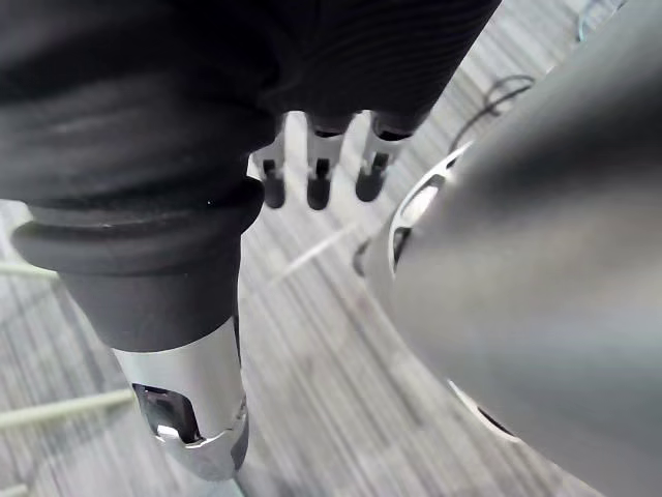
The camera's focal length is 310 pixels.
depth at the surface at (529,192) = 11.9 cm.
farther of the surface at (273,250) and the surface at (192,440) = The surface at (273,250).
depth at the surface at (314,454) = 60.7 cm.
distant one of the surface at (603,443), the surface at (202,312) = The surface at (603,443).
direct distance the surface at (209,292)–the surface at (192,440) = 4.2 cm.
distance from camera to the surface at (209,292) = 6.4 cm.
